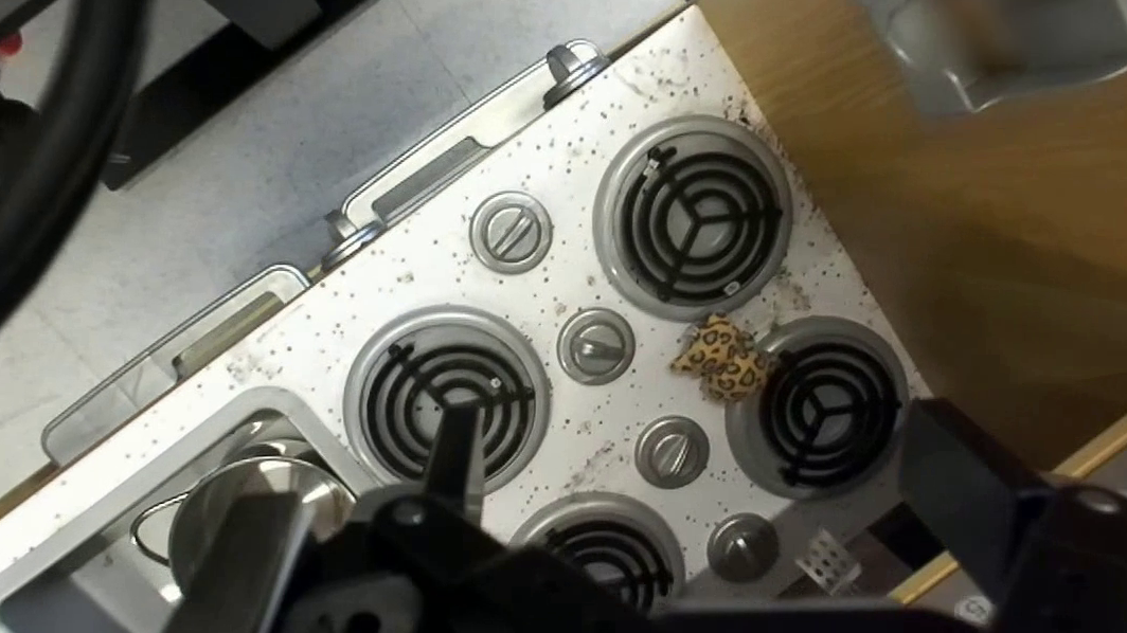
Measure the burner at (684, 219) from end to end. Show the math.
True span ≈ 13.1 cm
Opposite edges: (596, 243), (788, 191)
Span in the image = √((788 - 596)² + (243 - 191)²) = 199 px
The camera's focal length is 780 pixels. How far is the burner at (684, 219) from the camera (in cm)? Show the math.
Depth = focal length × true span / span in the image = 780 × 13.1 / 199 = 51.3 cm
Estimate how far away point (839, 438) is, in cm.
55.3
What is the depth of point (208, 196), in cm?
100.1
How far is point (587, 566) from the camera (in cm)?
54.5
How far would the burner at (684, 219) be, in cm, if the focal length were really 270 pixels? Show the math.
Depth = focal length × true span / span in the image = 270 × 13.1 / 199 = 17.8 cm
